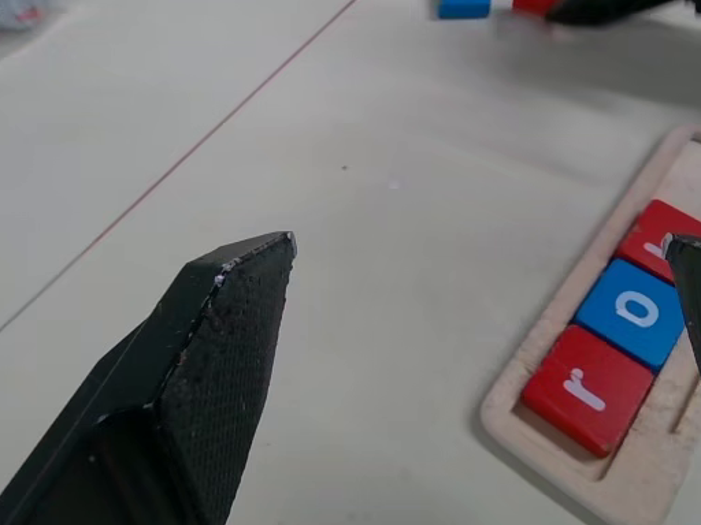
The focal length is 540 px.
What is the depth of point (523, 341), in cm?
18.4
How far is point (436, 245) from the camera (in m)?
0.21
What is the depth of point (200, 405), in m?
0.07
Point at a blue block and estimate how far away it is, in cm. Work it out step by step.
Pixel: (630, 306)
Edge pixels: (596, 286), (677, 337)
Apparent size = √((677 - 596)² + (337 - 286)²) = 96 px
Actual size ≈ 3.0 cm
Distance = focal length × actual size / apparent size = 540 × 3.0 / 96 = 16.9 cm
